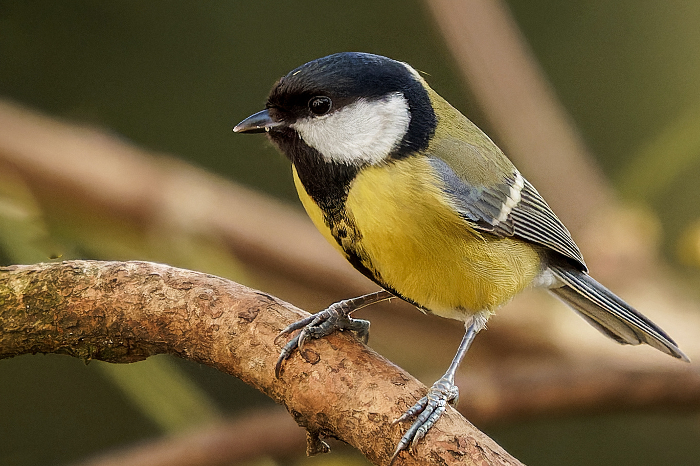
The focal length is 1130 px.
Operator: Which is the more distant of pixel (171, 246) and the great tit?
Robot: pixel (171, 246)
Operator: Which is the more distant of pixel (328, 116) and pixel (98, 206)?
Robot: pixel (98, 206)
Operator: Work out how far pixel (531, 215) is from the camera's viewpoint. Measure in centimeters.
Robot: 28.5 cm
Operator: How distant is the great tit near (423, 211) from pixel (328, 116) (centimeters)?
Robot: 3.1 cm
